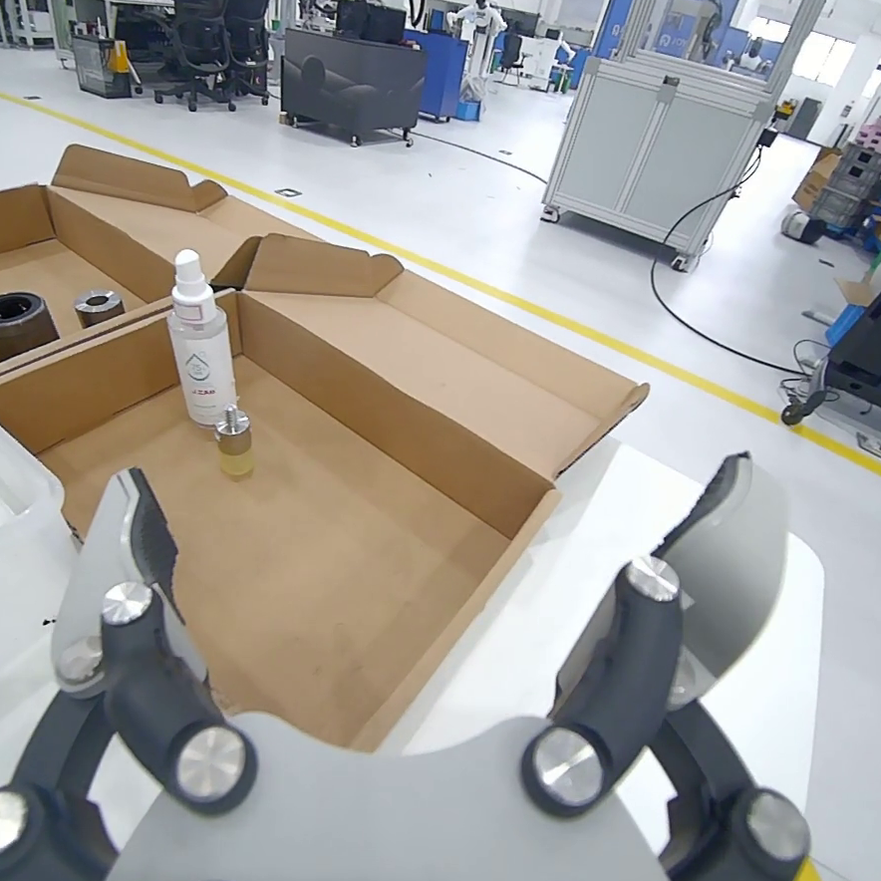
- How long is the low black cabinet seen at 353,82 please? Use metres.
- ~1.05 m
- What's the camera's distance to the tall aluminium-framed enclosure seen at 638,161? Use metres.
- ~2.51 m
